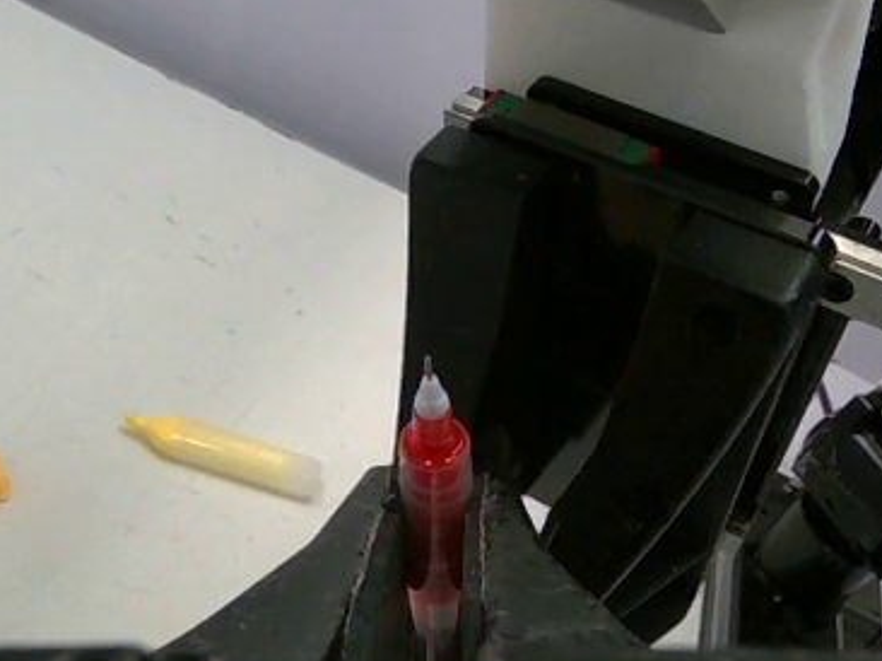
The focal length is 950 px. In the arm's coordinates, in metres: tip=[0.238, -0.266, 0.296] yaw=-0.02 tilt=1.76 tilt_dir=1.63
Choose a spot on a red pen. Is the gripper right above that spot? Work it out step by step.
Red pen: pixel (437, 449)
Going straight down, the gripper lands: below the image
Error right in the image ≈ -0.009 m
Error up in the image ≈ -0.017 m (measured parallel to the ground, though from here the point appears above the landing spot)
Image right, in the arm's axes = (cos(yaw), sin(yaw)) = (cos(-0.02), sin(-0.02)) = (1.000, -0.020)
Image up, in the arm's axes = (-sin(yaw), cos(yaw)) = (0.020, 1.000)
Move = error right * image right + error up * image up = -0.009 * (1.000, -0.020) + (-0.017) * (0.020, 1.000) = (-0.009, -0.017) m
Goal = tip + move = (0.238, -0.266) + (-0.009, -0.017) = (0.229, -0.283) m
Distance to move = sqrt((-0.009)^2 + (-0.017)^2) = 0.019 m
Lined up (within 0.02 m)? 0.019 < 0.02, so yes
